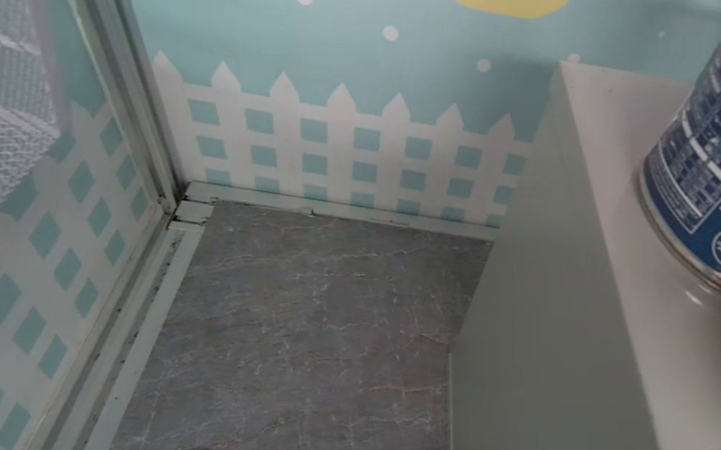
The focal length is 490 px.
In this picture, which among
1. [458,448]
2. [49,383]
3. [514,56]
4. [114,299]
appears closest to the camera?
[458,448]

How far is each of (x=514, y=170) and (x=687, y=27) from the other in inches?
9.15

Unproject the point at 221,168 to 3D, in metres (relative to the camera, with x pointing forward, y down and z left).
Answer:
(0.649, -0.068, 0.164)

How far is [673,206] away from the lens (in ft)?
0.531

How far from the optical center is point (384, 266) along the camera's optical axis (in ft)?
1.905

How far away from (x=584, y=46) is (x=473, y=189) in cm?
21.6

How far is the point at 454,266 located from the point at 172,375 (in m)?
0.305

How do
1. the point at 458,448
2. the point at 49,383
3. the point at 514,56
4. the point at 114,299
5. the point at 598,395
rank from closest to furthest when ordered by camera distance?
the point at 598,395, the point at 458,448, the point at 514,56, the point at 49,383, the point at 114,299

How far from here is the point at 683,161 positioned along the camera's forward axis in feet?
0.506

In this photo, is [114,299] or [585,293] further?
[114,299]

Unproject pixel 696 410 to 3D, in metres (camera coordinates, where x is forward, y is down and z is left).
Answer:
(0.134, 0.053, -0.102)

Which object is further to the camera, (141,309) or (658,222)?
(141,309)

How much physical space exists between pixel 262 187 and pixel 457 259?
0.265 metres

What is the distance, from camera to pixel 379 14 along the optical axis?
1.505 feet

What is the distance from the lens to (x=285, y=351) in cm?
52.1

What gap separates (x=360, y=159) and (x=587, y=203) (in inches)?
16.74

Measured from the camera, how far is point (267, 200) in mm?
651

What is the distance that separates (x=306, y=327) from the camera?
53.6 centimetres

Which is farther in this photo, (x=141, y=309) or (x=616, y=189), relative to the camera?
(x=141, y=309)

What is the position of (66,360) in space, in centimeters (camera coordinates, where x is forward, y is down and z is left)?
(55.5, 12.3, 27.9)

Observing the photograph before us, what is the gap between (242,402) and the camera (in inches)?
19.39

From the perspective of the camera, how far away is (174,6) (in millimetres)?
494

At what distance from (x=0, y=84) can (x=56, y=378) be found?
426 mm
